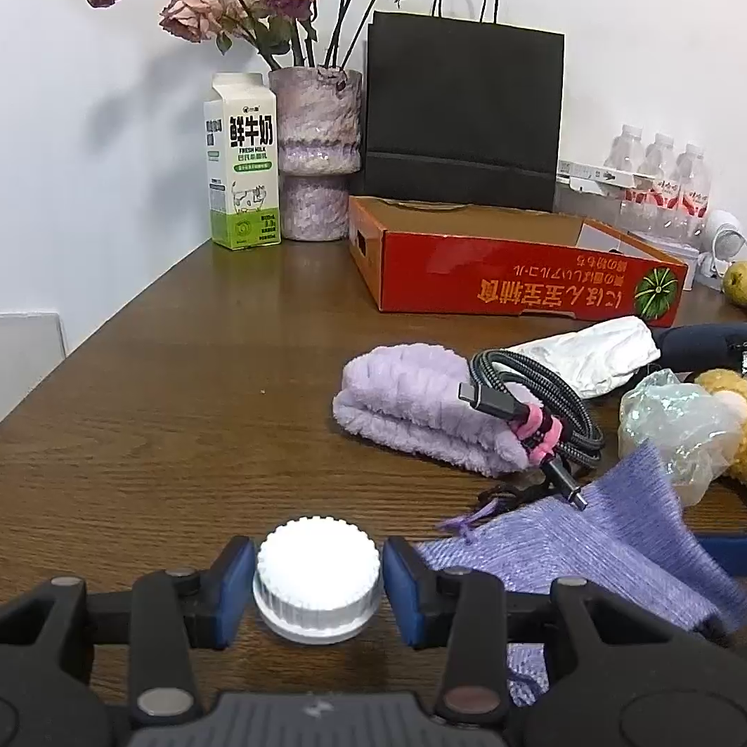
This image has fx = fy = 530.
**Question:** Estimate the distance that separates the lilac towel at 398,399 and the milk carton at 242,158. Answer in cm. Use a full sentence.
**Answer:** As the crow flies, the lilac towel at 398,399 to the milk carton at 242,158 is 47.7 centimeters.

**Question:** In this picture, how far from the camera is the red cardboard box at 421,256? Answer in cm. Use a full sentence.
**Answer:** The camera is separated from the red cardboard box at 421,256 by 41.0 centimeters.

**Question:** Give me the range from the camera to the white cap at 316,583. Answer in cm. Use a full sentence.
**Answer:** In camera coordinates, the white cap at 316,583 has a depth of 13.9 centimeters.

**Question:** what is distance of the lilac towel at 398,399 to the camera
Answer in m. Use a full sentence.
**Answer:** From the viewpoint of this photo, the lilac towel at 398,399 is 0.246 meters away.

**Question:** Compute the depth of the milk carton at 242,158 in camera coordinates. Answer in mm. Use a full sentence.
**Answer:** The camera sees the milk carton at 242,158 at a depth of 583 millimeters.

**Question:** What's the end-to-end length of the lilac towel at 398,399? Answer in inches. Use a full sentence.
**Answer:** Taking its longest dimension, the lilac towel at 398,399 measures about 3.3 inches.

